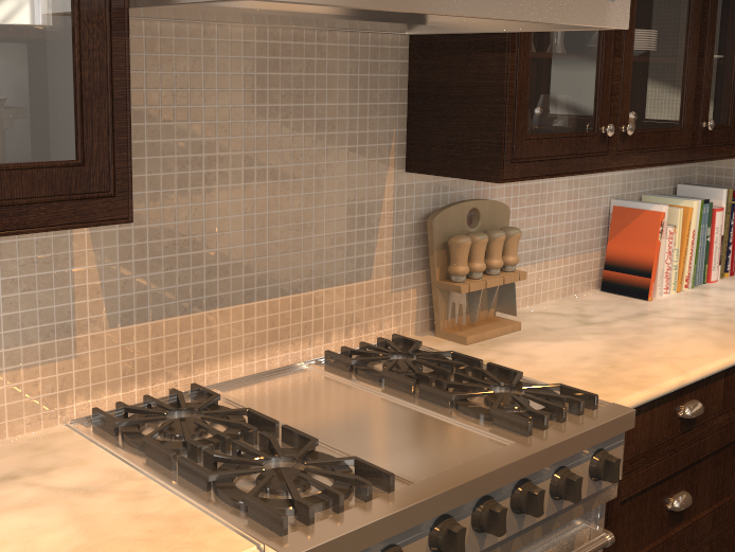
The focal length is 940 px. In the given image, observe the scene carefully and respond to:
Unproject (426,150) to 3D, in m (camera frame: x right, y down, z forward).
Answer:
(0.14, -0.30, 2.26)

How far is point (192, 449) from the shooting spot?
1.63 metres

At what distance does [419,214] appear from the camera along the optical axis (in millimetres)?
2384

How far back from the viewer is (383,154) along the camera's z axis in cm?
226

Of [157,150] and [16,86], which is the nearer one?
[16,86]

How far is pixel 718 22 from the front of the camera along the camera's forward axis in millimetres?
2698

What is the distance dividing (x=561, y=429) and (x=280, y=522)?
66 cm

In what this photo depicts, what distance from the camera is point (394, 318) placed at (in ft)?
7.82

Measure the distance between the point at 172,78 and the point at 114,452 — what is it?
0.72m

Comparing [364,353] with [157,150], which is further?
[364,353]

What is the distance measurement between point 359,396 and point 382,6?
2.93 ft

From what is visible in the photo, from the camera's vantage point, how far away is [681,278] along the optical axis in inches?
118

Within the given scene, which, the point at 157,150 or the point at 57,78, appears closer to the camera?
the point at 57,78

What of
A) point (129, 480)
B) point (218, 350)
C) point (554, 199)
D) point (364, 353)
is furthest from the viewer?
point (554, 199)

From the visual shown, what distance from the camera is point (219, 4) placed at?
1.74 meters

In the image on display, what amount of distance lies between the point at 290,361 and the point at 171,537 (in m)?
0.81

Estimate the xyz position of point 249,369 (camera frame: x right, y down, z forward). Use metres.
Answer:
(-0.26, 0.21, 2.08)

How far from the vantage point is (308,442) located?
1649mm

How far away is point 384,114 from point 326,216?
0.97 ft

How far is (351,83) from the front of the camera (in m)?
2.14

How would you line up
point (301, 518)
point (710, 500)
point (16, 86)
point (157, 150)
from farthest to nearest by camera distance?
point (710, 500), point (157, 150), point (301, 518), point (16, 86)

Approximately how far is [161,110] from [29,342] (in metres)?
0.51

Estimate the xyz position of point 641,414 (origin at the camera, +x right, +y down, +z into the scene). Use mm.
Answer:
(603, 304, 2099)
